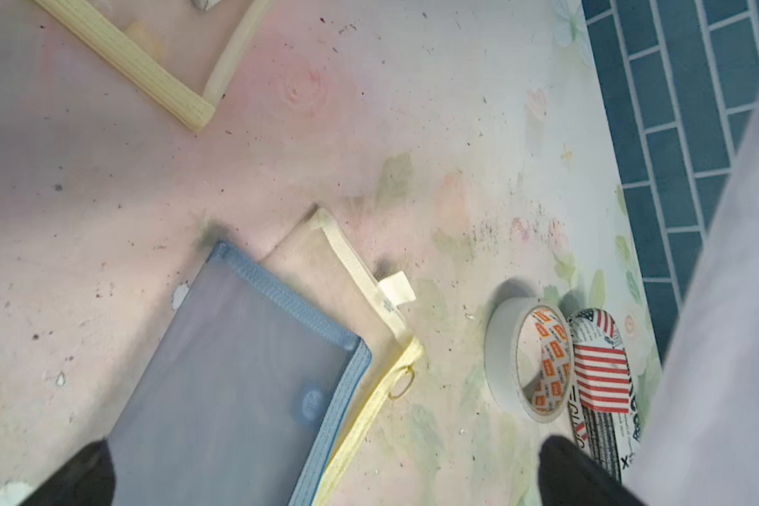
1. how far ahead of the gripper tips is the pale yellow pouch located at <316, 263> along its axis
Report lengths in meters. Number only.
0.165
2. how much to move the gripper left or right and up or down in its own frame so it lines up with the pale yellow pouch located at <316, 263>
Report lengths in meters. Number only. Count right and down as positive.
[-0.007, 0.070]
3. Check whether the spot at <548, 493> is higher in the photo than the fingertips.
no
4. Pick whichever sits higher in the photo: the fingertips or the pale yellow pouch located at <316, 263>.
the pale yellow pouch located at <316, 263>
